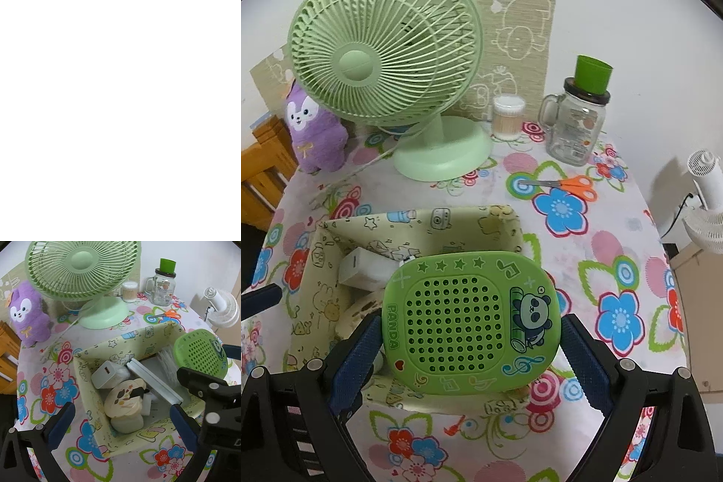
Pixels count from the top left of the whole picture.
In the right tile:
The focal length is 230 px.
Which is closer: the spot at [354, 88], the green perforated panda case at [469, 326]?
The green perforated panda case at [469, 326]

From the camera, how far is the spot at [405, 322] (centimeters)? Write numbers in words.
Ten centimetres

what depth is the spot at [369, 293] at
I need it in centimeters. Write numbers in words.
Twenty-two centimetres

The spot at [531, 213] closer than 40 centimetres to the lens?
Yes

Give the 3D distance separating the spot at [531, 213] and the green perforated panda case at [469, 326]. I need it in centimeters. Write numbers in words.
Twenty-three centimetres

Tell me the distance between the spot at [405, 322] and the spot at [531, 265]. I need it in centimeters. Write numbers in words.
Seven centimetres

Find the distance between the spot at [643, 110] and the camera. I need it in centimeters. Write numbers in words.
Thirty-seven centimetres

